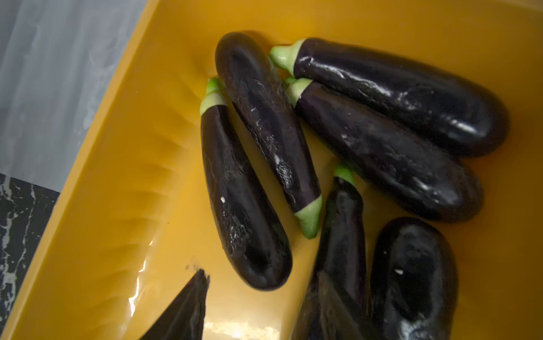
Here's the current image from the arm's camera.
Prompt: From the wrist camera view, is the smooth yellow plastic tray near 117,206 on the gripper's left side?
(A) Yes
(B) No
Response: A

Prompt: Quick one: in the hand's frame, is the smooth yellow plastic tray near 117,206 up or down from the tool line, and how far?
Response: 0.9 centimetres up

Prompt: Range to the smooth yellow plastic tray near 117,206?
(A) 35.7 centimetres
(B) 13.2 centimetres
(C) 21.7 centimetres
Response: B

